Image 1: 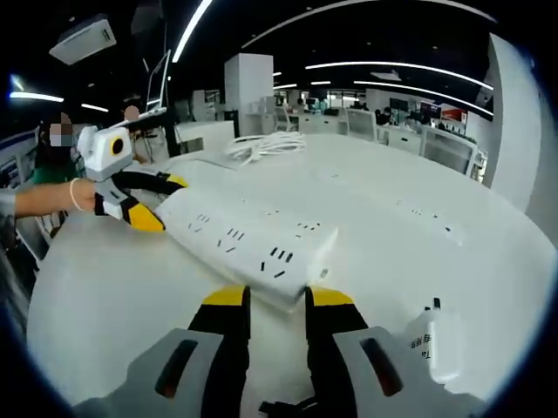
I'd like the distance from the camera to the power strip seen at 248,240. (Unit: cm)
15
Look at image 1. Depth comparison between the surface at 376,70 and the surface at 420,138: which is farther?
surface at 376,70
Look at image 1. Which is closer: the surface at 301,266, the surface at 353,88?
surface at 301,266
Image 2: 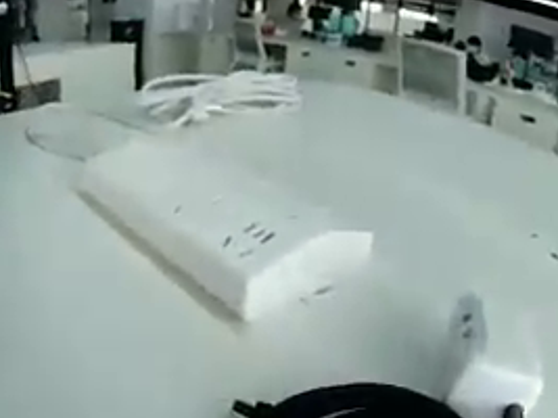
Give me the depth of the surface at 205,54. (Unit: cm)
385
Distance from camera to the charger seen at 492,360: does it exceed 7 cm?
Yep.
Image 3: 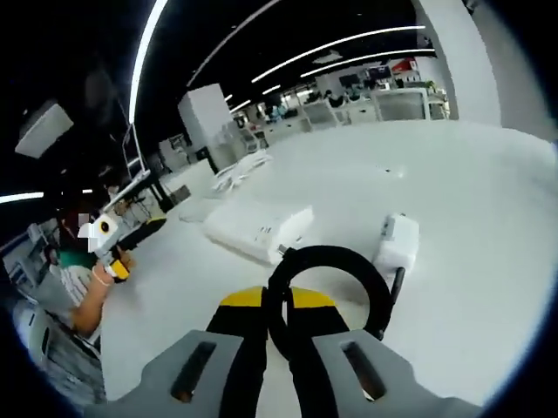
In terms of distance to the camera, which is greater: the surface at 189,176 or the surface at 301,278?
surface at 189,176
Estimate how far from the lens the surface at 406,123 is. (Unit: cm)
56
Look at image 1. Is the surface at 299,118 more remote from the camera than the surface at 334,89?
Nope.
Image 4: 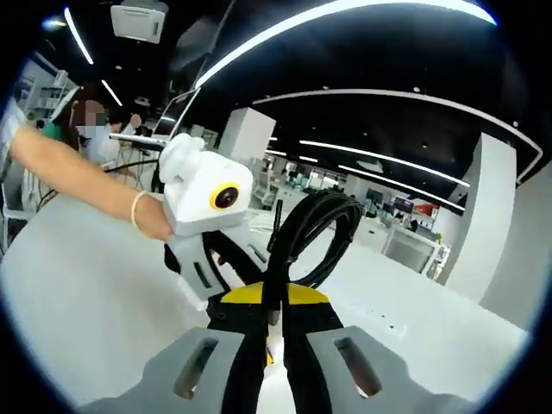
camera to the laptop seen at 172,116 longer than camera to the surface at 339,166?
Nope.
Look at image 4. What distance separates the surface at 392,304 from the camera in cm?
31
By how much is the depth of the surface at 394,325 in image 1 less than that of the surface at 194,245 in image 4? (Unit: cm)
5
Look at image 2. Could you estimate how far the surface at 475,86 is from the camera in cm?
229
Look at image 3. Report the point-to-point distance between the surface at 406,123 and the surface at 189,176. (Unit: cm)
218
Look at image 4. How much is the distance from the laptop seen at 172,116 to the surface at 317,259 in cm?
78
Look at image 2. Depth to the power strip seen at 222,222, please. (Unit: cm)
23
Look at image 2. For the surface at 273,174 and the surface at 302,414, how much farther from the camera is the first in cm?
25
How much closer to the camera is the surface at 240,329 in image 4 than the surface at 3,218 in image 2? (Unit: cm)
21
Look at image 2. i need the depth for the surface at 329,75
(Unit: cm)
281
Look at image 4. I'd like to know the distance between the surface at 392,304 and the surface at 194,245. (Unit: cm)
42
